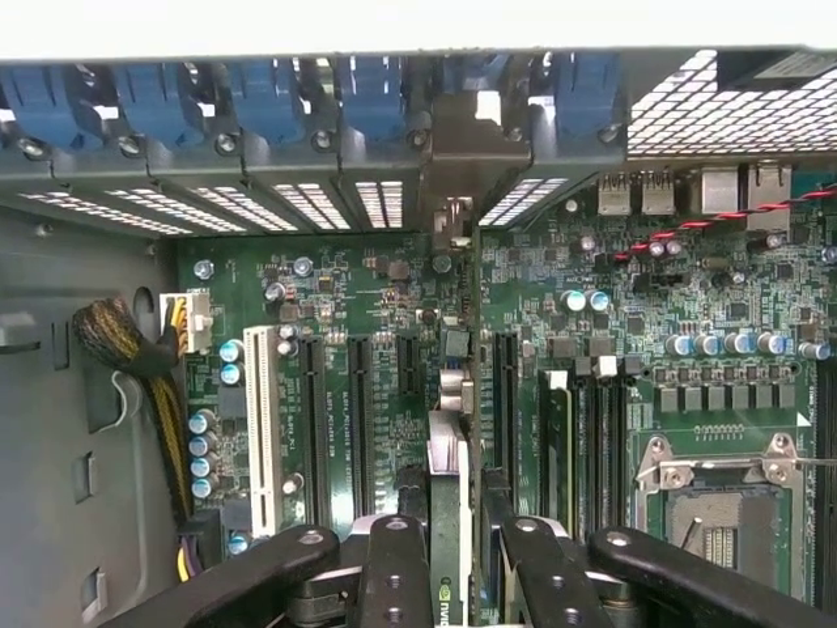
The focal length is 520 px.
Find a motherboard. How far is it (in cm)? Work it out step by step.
Location: (644, 352)
Opposite edges: (186, 374), (827, 400)
Apparent size = √((827 - 186)² + (400 - 374)²) = 642 px
Real size ≈ 27.8 cm
Distance = focal length × real size / apparent size = 520 × 27.8 / 642 = 22.5 cm
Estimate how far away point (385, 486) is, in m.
0.22
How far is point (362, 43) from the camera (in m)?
0.07
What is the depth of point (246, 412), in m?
0.21
